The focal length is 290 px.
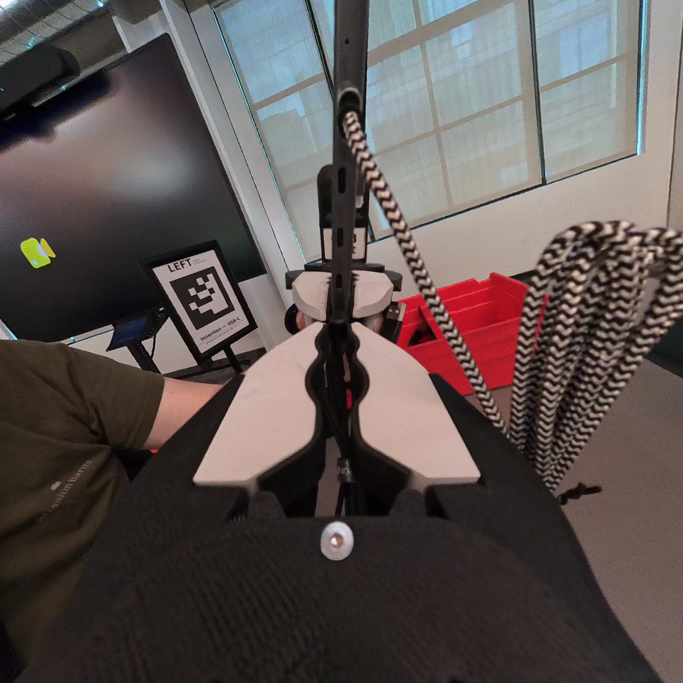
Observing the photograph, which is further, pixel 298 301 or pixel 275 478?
pixel 298 301

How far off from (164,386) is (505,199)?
3.024 metres

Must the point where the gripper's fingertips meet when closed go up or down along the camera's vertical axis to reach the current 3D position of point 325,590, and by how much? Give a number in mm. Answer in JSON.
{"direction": "down", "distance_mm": 46}

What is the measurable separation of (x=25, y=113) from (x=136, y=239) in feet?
2.054

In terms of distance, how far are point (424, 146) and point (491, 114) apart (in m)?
0.565

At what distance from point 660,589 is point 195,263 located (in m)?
0.995

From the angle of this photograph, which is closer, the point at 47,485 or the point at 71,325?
the point at 47,485

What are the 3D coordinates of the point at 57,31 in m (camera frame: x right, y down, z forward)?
(-1.867, -2.036, 1.884)

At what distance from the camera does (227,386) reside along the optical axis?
90 mm

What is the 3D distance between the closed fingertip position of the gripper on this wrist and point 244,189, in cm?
268.4

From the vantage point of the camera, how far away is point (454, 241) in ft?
8.841

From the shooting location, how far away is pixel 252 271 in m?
1.433

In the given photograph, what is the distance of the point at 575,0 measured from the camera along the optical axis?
2091mm

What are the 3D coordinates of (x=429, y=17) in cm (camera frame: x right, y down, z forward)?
(66.7, -246.2, 217.8)

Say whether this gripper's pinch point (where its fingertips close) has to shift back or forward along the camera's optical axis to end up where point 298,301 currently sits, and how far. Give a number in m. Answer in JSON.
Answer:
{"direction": "forward", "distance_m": 0.028}

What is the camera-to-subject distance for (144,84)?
3.827 feet

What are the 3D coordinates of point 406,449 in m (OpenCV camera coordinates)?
(0.016, 0.026, 0.070)

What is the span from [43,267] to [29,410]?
178.9 centimetres

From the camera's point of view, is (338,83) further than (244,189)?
No

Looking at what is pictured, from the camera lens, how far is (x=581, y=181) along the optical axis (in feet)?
8.012

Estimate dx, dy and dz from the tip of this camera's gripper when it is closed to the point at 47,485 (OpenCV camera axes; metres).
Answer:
(-0.314, 0.162, 0.163)

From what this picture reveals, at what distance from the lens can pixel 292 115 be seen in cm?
247.0

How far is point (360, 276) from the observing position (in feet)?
0.632

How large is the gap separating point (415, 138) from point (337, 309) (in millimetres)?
2987

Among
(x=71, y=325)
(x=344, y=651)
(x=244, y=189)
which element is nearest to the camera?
(x=344, y=651)

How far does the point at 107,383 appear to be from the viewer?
14.85 inches

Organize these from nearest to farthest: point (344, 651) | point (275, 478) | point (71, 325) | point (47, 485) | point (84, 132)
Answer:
point (344, 651) → point (275, 478) → point (47, 485) → point (84, 132) → point (71, 325)
